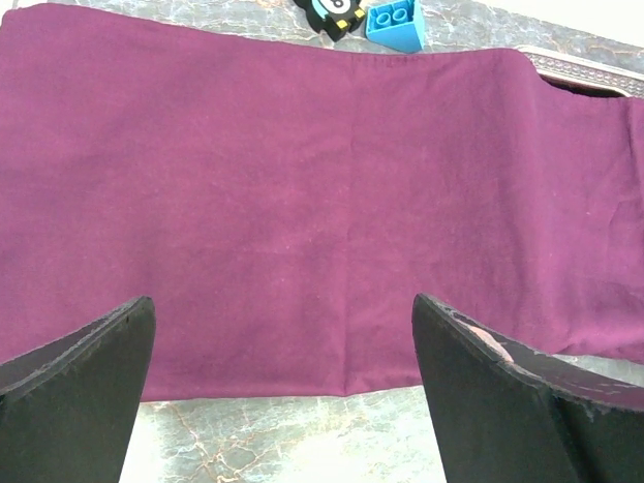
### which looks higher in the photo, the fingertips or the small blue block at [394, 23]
the small blue block at [394, 23]

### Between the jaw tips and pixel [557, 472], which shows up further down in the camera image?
pixel [557, 472]

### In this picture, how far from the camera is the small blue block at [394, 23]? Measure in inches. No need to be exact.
~17 inches

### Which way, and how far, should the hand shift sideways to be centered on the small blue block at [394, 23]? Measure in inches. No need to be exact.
right 4 inches

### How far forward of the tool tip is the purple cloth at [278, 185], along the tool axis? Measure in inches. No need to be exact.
~8 inches

